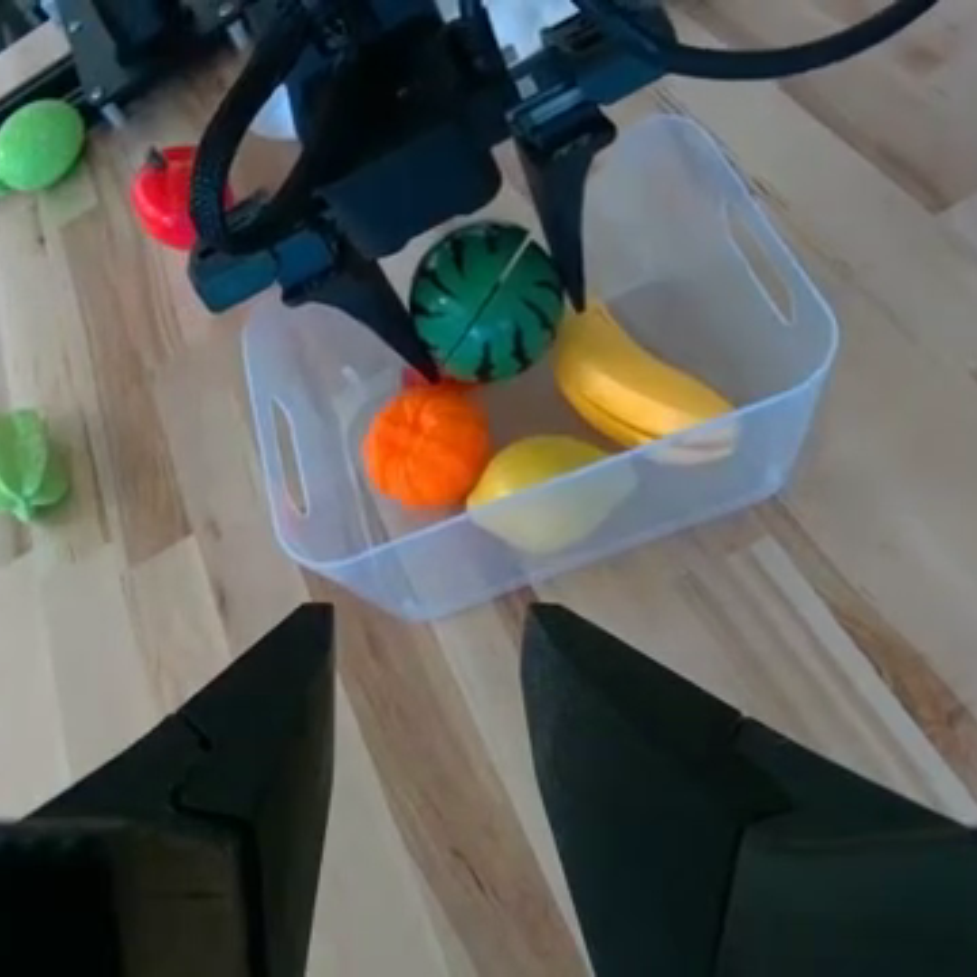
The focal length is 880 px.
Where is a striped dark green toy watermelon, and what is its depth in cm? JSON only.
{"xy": [487, 297], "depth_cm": 32.6}
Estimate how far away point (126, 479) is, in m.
0.46
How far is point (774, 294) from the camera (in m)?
0.37
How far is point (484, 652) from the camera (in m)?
0.35
